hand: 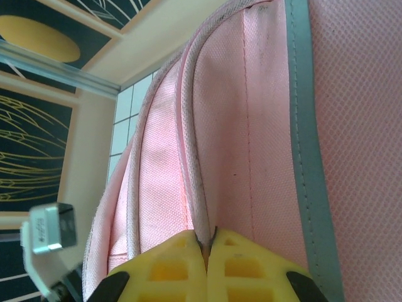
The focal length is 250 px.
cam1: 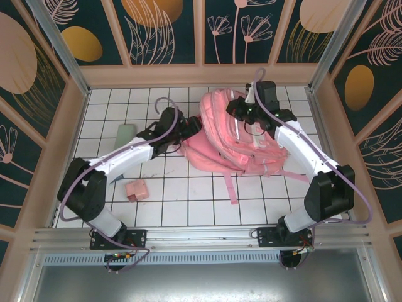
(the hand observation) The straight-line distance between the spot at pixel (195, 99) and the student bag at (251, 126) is 0.029 m.
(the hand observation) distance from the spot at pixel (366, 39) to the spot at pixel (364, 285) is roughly 0.093 m
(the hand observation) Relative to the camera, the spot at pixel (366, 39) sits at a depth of 0.100 m.
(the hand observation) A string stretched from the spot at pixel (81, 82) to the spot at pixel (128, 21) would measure 0.313 m.
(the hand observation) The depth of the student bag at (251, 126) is 0.111 m.
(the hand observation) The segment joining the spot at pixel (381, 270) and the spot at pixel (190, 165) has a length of 0.074 m.
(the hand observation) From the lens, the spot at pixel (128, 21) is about 0.518 m away.
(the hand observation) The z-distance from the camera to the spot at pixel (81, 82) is 0.745 m.
